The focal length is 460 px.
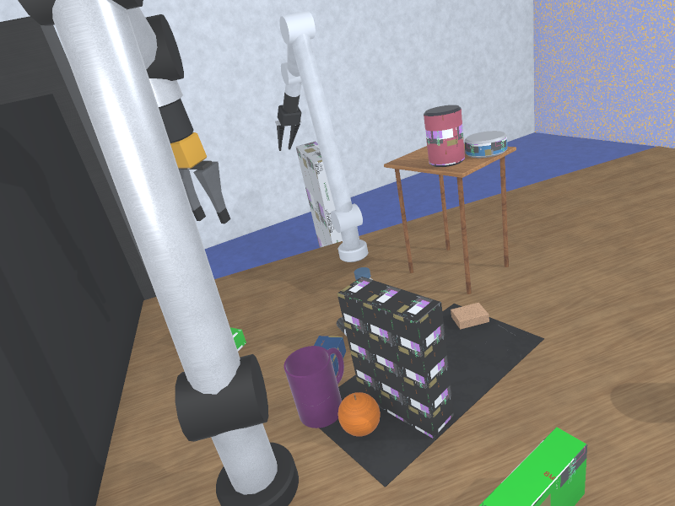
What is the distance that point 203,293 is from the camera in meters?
0.525

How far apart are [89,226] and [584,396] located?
1.055 m

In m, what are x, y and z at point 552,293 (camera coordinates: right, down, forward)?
(0.452, 0.086, 0.959)

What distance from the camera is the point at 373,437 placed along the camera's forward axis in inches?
28.15

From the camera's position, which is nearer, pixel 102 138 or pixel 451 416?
pixel 102 138

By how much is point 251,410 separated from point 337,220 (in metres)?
0.726

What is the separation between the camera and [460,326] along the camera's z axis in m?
0.907

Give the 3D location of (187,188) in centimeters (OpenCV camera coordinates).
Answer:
(-26.1, -11.3, 79.4)

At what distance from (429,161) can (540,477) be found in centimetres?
62.7

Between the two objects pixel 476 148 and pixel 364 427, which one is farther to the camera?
pixel 476 148

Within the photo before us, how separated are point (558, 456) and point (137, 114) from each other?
595mm

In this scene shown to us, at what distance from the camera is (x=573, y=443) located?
0.539 m

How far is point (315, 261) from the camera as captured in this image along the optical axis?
1315mm

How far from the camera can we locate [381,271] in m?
1.186

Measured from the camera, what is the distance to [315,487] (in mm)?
657

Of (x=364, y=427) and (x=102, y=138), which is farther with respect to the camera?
(x=364, y=427)

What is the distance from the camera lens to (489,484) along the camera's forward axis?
1.998ft
